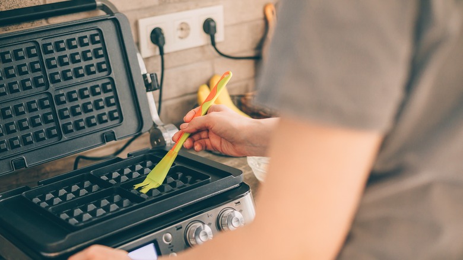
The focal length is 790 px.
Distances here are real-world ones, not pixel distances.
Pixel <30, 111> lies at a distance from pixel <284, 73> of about 0.63 metres.
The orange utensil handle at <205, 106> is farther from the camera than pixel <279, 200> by 0.47 metres.
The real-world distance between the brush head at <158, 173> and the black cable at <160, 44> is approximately 0.40 metres.
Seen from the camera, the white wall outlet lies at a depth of 1.63 metres.
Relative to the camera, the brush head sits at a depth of 1.26 metres.
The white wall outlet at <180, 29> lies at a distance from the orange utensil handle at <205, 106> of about 0.35 metres.
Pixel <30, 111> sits 1.32 metres from the camera.
